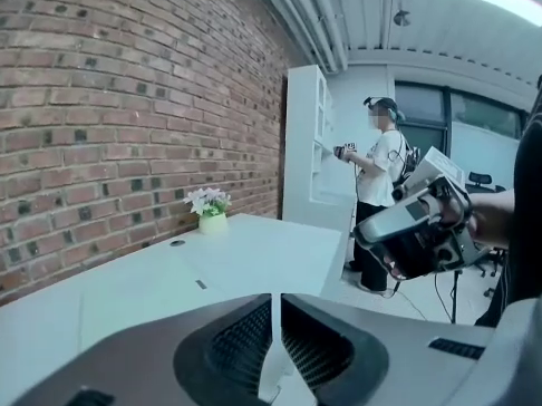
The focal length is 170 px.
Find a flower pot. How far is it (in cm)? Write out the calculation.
Pixel: (210, 225)
Edge pixels: (198, 225), (226, 222)
Size in pixels = sqrt((226 - 198)^2 + (225 - 222)^2) = 28 px
Real size ≈ 11.8 cm
Depth = focal length * real size / size in pixels = 170 * 11.8 / 28 = 71.6 cm
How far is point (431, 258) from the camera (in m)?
0.160
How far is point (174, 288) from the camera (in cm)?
34.9
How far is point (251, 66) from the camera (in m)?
0.890
